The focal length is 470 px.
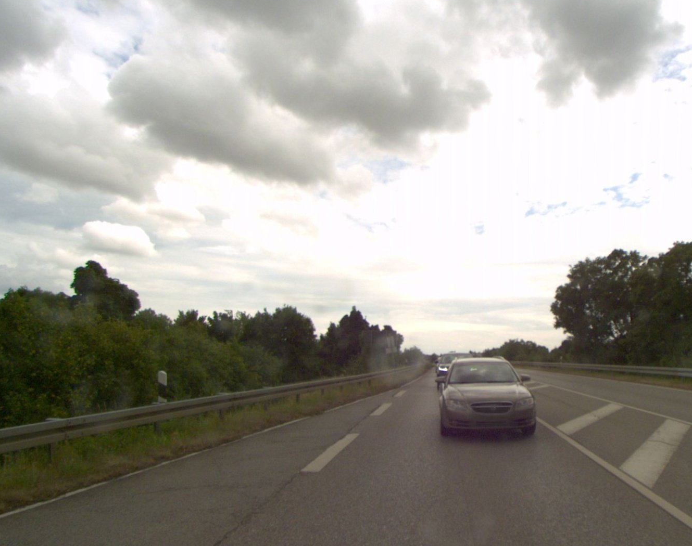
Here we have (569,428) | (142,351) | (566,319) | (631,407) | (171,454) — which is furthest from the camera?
(566,319)

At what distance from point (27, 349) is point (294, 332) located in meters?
39.4

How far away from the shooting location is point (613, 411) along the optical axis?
431 inches

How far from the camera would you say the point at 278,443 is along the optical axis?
9.13 meters

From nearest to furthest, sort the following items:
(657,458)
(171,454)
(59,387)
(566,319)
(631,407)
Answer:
(657,458)
(171,454)
(631,407)
(59,387)
(566,319)

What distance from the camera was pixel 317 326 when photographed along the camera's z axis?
59651 mm

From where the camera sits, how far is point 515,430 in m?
7.59

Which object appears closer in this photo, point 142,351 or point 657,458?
point 657,458

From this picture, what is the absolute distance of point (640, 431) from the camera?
8.02m

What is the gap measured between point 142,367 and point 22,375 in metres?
4.05

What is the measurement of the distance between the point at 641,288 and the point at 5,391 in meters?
31.6

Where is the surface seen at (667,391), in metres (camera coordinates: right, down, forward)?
(12.10, 4.25, 15.41)

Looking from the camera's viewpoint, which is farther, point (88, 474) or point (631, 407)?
point (631, 407)

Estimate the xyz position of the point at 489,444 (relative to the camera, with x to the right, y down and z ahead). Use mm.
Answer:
(2570, 3015, 7791)

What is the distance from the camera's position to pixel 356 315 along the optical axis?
53.2m

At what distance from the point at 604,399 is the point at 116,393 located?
17789mm

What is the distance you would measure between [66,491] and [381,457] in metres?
4.10

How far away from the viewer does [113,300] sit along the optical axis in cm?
2889

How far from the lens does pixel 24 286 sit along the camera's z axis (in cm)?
5724

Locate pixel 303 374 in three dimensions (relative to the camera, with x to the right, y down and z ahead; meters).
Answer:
(-4.71, 12.48, 59.15)

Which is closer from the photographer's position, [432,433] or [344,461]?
[344,461]

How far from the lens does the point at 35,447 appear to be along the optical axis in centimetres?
684

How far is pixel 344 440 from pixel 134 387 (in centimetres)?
1402
